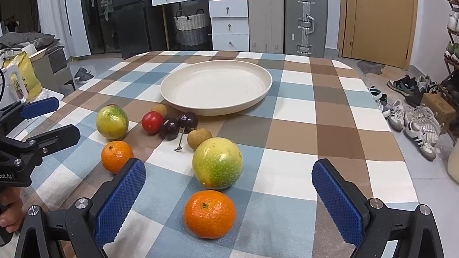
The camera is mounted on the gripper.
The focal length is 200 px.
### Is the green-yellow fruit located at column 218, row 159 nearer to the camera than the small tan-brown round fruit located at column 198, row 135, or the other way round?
the green-yellow fruit

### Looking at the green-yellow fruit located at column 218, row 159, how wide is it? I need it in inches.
1.8 inches

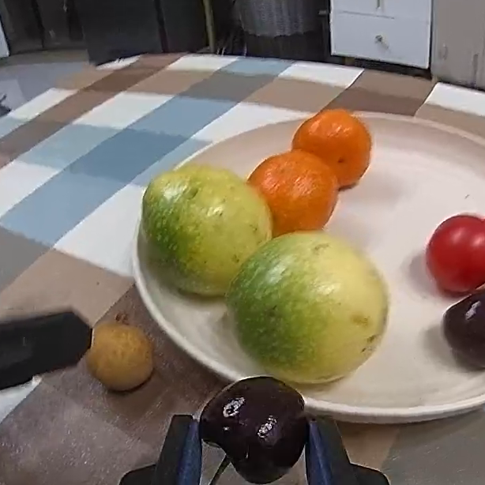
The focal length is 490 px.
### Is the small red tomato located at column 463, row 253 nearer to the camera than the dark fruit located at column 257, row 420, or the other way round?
the dark fruit

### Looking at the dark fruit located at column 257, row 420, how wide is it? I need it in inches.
1.0 inches

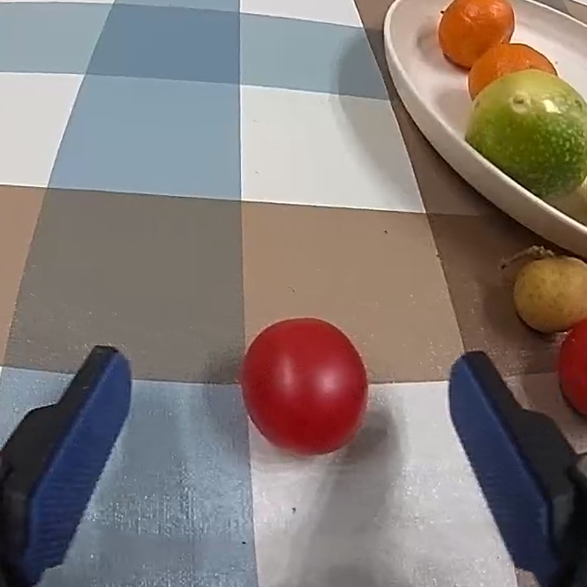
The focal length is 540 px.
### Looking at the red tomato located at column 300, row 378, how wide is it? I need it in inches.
1.1 inches

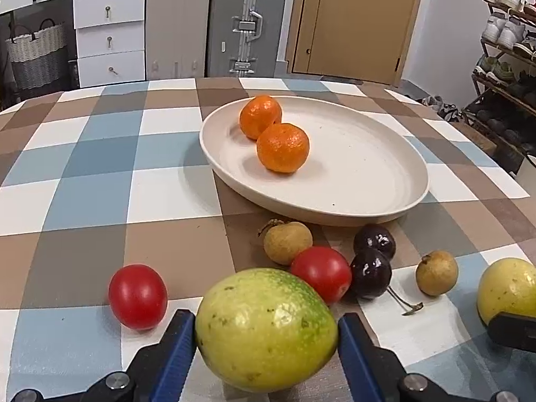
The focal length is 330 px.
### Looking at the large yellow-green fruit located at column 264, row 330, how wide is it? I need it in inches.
1.8 inches

